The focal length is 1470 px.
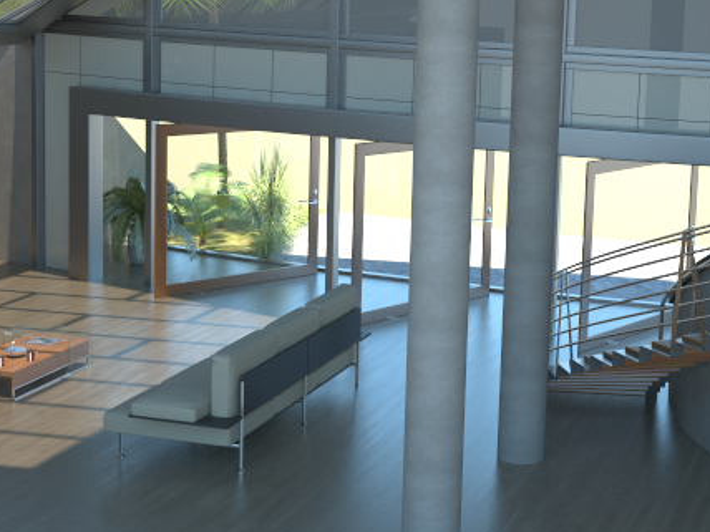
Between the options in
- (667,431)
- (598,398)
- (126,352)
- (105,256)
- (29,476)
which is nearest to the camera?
(29,476)

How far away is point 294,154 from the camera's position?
1794 cm

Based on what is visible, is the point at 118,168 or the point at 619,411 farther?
the point at 118,168

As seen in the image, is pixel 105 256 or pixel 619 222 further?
pixel 105 256

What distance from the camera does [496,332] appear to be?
15747 millimetres

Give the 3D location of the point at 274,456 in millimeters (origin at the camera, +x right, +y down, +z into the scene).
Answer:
(-613, 1488, 11844)

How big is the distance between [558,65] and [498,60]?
13.7 feet

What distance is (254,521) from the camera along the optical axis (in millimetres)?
10527

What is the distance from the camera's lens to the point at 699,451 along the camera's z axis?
471 inches

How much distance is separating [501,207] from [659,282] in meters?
7.84

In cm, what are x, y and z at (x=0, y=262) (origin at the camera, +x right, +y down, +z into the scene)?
(-430, -6, 1883)

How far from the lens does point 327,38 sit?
52.3 ft

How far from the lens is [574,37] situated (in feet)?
48.8

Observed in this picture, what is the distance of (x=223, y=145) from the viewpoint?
17269 mm

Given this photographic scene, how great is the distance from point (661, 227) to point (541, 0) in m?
5.51

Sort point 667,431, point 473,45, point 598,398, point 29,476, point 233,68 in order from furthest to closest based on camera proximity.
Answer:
point 233,68, point 598,398, point 667,431, point 29,476, point 473,45

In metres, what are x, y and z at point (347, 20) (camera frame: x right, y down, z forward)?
(-0.08, -2.65, 15.86)

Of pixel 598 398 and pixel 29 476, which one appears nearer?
pixel 29 476

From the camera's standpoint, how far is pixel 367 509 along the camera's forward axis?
10.7 m

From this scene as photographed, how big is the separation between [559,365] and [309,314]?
7.40ft

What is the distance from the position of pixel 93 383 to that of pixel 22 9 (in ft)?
16.8

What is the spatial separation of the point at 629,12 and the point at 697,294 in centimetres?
560

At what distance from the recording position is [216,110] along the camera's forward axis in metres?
16.5
